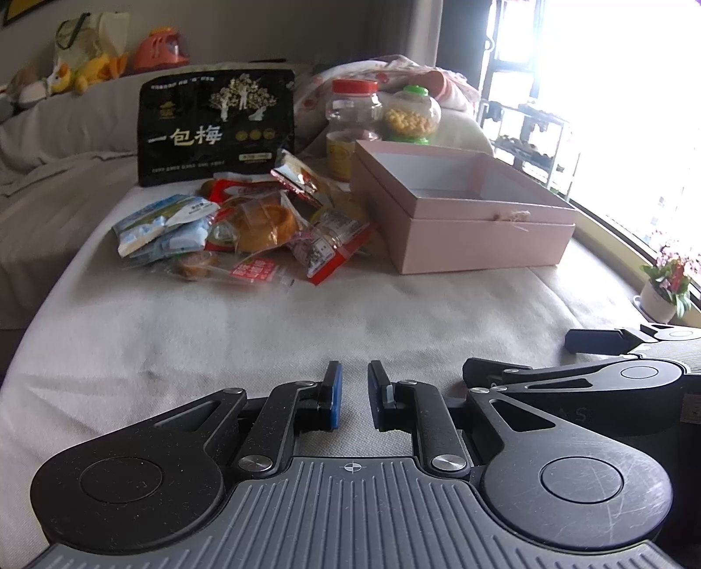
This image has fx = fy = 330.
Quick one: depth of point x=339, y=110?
Somewhere near 415 millimetres.

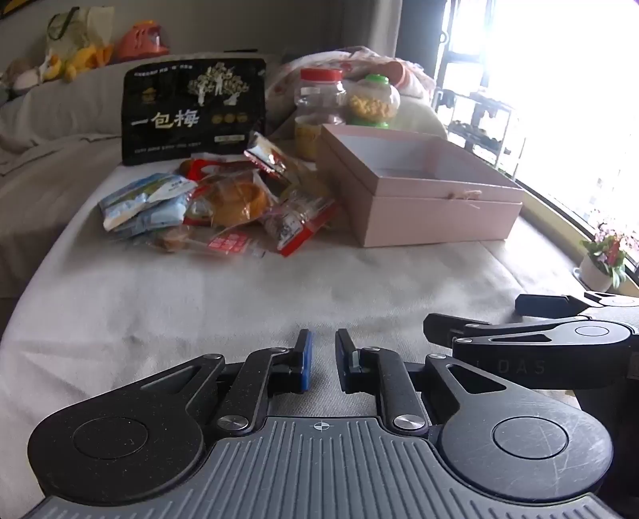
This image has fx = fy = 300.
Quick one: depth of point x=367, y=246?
Somewhere near 269 millimetres.

